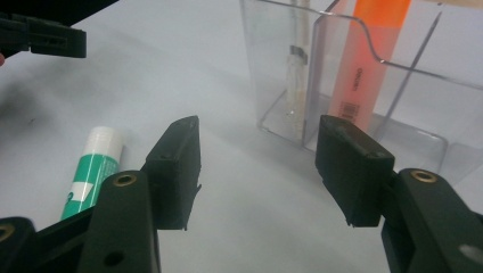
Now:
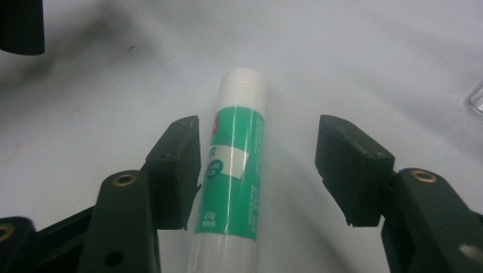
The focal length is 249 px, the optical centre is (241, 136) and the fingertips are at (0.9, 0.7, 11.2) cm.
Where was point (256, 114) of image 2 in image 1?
[109, 158]
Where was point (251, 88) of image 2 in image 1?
[107, 140]
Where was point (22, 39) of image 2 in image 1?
out of view
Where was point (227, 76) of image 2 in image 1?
[89, 133]
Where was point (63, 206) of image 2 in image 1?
out of view
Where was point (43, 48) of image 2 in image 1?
out of view
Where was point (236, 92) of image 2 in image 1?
[95, 144]
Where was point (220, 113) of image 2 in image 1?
[81, 159]
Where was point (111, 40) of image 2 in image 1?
[15, 117]
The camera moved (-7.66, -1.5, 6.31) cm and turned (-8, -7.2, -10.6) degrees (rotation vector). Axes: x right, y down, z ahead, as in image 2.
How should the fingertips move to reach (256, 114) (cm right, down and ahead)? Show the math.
Match in image 1: (109, 158)
Lens distortion: small
Without the rotation = (109, 158) rotated by (8, 7.2, 10.6) degrees = (148, 102)
Parallax in x = 148 - 256 = -108 px
Pixels from centre = 148 - 241 = -93 px
Depth = (focal length * move right - pixels from centre * move ahead) / parallax = (249 * (-7.66) - (-93) * 6.31) / (-108) = (-1907.34 - (-586.83)) / (-108) = -1320.51 / (-108) = 12.2 cm
Right of the camera = (x - centre x) * depth / focal length = (256 - 241) * 12.2 / 249 = 0.7 cm
Down from the camera = (y - centre y) * depth / focal length = (114 - 136) * 12.2 / 249 = -1.1 cm
From the fingertips = (right, down, depth) - fingertips = (0.7, -1.1, 12.2) - (0.9, 0.7, 11.2) = (-0.2, -1.8, 1.0) cm
Between the fingers? maybe
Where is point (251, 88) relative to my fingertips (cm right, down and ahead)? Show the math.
Match in image 1: (107, 140)
Lens distortion: small
Without the rotation = (107, 140) rotated by (8, 7.2, 10.6) degrees = (148, 85)
Parallax in x = 148 - 251 = -103 px
Pixels from centre = 148 - 241 = -93 px
Depth = (focal length * move right - pixels from centre * move ahead) / parallax = (249 * (-7.66) - (-93) * 6.31) / (-103) = (-1907.34 - (-586.83)) / (-103) = -1320.51 / (-103) = 12.8 cm
Right of the camera = (x - centre x) * depth / focal length = (251 - 241) * 12.8 / 249 = 0.5 cm
Down from the camera = (y - centre y) * depth / focal length = (88 - 136) * 12.8 / 249 = -2.5 cm
From the fingertips = (right, down, depth) - fingertips = (0.5, -2.5, 12.8) - (0.9, 0.7, 11.2) = (-0.4, -3.2, 1.6) cm
Between the fingers? no
